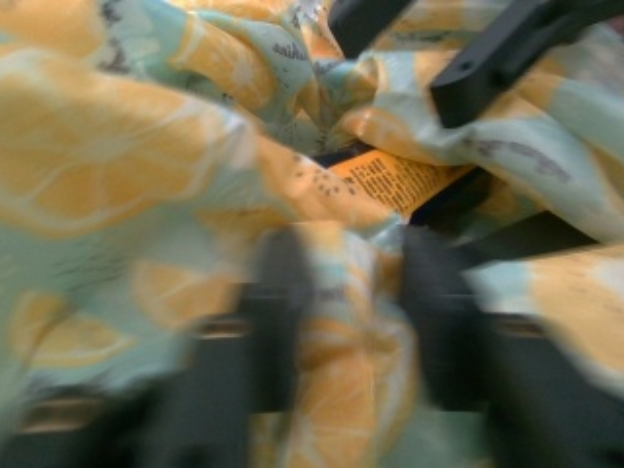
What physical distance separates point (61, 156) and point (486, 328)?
0.074 m

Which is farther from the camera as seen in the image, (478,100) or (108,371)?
(478,100)

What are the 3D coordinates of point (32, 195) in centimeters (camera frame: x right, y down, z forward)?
(-4.6, -0.6, 6.8)

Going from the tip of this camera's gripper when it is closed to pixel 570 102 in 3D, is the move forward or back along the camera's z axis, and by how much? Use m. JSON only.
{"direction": "forward", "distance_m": 0.024}

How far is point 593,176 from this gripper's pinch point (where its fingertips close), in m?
0.085

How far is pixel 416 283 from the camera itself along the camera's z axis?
0.085 m

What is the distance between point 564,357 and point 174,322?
2.51 inches

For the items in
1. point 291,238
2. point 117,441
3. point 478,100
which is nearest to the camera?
point 117,441

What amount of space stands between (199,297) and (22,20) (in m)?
0.057

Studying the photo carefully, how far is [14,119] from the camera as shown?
64 mm

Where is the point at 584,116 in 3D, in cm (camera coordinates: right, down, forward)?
(8.7, -3.8, 13.6)

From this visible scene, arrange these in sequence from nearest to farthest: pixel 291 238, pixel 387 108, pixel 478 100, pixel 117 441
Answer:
pixel 117 441 → pixel 291 238 → pixel 478 100 → pixel 387 108

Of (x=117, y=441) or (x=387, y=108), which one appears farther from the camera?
(x=387, y=108)

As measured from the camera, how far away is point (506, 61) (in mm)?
126

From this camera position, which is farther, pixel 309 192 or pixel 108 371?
pixel 309 192

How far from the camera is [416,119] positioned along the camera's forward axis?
5.96 inches

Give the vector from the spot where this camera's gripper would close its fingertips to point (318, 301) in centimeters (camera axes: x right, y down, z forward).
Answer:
(-0.7, 0.5, -3.2)

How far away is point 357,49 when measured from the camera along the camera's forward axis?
0.167m

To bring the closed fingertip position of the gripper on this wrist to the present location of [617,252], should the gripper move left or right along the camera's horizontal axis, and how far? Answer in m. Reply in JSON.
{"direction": "right", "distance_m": 0.061}

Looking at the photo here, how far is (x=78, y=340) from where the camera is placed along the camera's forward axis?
0.243ft

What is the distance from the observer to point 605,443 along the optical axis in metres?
0.049

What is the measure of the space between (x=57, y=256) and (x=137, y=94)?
0.032 m

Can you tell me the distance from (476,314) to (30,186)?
0.077 meters

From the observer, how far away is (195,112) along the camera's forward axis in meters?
0.078

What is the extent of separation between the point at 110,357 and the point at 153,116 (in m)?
0.042

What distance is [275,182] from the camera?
9.1 cm

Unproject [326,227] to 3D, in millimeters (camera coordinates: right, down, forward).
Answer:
(3, -2, 95)
